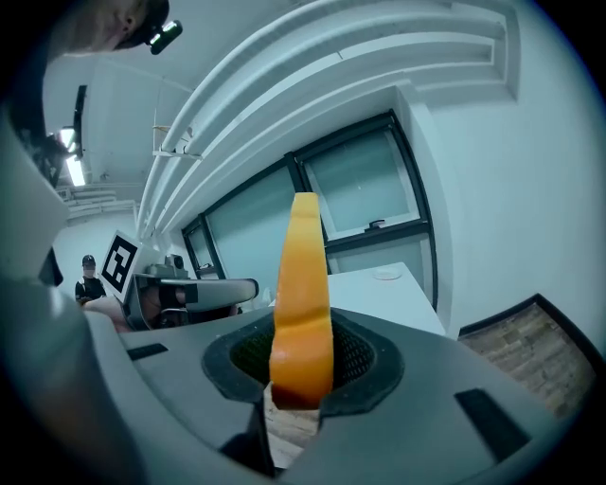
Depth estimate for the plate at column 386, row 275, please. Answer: approx. 70.6 centimetres
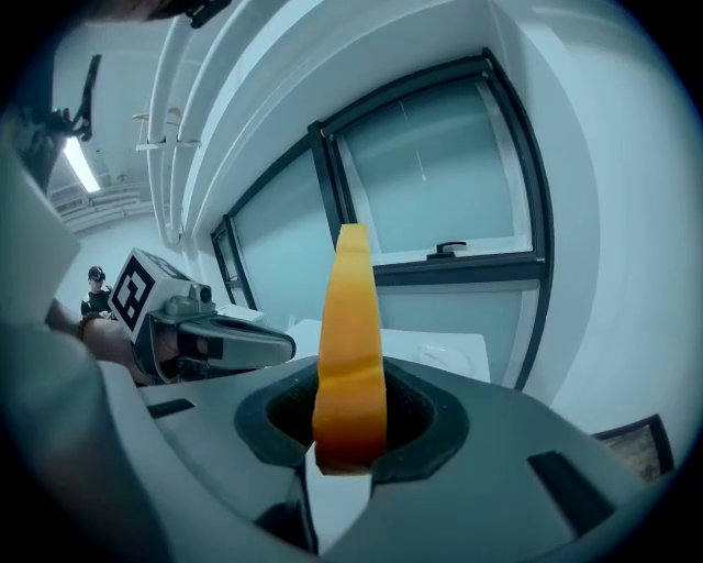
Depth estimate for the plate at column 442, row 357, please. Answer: approx. 39.0 centimetres
